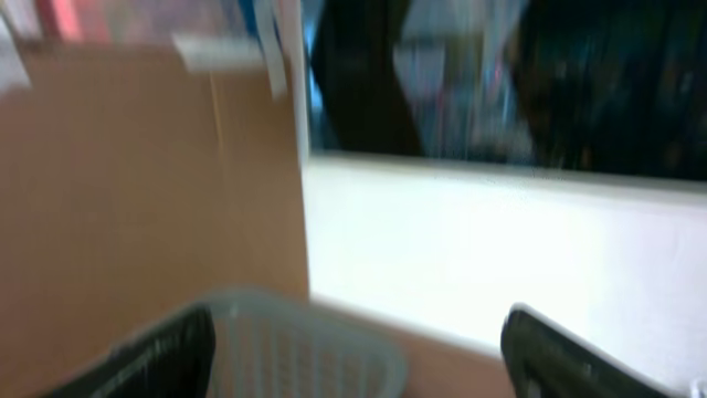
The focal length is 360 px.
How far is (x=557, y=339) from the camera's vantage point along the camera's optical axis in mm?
73

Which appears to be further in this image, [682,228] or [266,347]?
[682,228]

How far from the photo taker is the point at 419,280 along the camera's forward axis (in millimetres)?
793

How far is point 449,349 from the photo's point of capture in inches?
30.26

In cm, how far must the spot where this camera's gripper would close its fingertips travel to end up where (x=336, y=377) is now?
39.3

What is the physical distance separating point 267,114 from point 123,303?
0.415 metres

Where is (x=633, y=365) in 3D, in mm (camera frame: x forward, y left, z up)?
(633, -495, -296)

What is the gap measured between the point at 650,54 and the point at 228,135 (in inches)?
26.72

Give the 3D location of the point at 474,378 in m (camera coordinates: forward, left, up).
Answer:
(0.692, -0.230, -0.348)

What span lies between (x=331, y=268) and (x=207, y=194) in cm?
38.9

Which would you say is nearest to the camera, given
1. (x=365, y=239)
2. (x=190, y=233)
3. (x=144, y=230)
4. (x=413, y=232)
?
(x=144, y=230)

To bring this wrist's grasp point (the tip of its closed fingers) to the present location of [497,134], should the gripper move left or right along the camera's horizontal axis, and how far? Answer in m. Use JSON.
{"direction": "right", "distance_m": 0.259}

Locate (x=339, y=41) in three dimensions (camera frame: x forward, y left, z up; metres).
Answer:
(0.748, 0.034, 0.330)

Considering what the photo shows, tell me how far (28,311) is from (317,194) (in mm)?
547

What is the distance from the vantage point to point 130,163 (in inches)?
19.66

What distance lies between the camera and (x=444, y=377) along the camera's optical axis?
2.288 ft

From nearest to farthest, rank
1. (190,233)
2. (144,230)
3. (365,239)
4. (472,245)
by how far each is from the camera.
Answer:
(144,230) → (190,233) → (472,245) → (365,239)

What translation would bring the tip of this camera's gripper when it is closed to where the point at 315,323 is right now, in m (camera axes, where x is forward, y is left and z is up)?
(0.349, 0.049, -0.120)

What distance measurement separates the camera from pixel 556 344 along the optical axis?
72 mm

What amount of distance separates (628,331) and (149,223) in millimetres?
816

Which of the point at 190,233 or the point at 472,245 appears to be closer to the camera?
the point at 190,233

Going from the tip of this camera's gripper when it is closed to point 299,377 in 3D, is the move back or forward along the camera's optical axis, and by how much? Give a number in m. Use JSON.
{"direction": "forward", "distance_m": 0.380}

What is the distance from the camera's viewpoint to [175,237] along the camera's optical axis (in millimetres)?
578

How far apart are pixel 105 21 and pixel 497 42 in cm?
58.5

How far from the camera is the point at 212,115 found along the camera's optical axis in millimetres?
607

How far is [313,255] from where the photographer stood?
36.25 inches

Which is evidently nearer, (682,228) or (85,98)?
(85,98)
